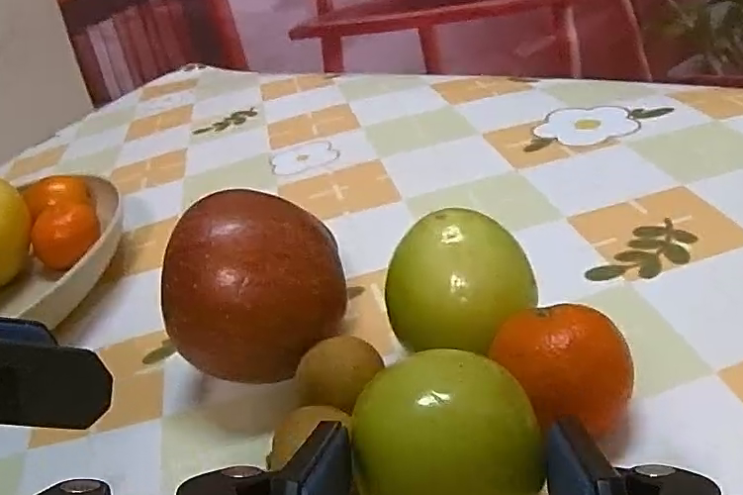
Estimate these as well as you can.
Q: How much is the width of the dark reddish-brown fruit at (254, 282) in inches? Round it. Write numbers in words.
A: Two inches
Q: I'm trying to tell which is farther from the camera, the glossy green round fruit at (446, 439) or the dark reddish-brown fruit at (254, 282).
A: The dark reddish-brown fruit
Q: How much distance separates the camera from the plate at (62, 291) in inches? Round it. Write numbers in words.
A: Eleven inches
